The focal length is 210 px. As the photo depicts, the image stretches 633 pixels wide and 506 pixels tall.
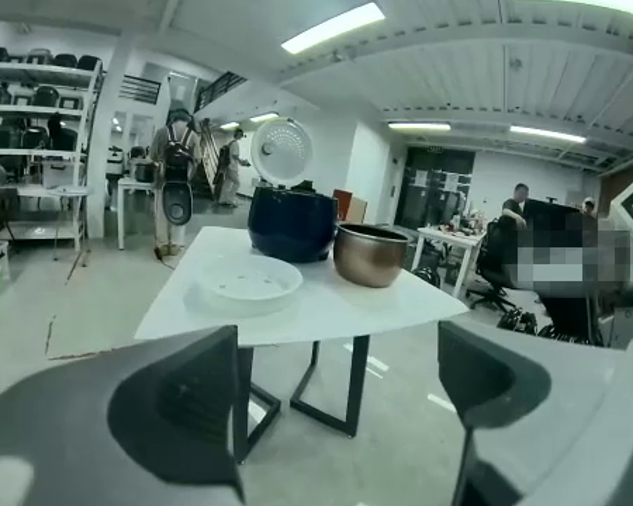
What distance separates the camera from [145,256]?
2.026 m

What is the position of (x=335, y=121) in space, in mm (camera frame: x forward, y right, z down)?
(3690, 338, -2592)

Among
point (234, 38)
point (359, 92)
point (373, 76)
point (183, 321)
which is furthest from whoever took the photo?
point (359, 92)

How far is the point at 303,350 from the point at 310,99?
4.250m

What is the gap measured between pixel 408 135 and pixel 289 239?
5250 millimetres

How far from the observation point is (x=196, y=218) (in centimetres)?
310.2

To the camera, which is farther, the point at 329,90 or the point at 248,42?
the point at 329,90

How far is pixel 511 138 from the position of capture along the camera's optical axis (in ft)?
8.937

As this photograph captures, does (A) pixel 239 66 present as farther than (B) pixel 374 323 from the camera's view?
Yes

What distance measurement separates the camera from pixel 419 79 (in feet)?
7.246

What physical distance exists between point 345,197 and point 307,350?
300.5cm

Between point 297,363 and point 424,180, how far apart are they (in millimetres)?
5073

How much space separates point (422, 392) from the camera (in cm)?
104.3

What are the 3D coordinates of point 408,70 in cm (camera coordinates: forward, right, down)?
(208.7, 121.9, -246.3)

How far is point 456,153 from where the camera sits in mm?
4036

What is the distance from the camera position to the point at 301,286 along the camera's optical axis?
0.513 m

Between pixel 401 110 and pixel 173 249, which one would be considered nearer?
pixel 173 249

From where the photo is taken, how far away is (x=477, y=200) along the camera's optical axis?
4.036m

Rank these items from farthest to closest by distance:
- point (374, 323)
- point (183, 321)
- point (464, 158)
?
point (464, 158) > point (374, 323) > point (183, 321)

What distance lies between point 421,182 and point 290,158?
16.393 ft

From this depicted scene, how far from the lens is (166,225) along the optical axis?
209.7 cm

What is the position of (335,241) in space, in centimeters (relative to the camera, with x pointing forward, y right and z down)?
(58.6, 5.2, -3.2)

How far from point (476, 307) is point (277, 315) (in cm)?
252.8
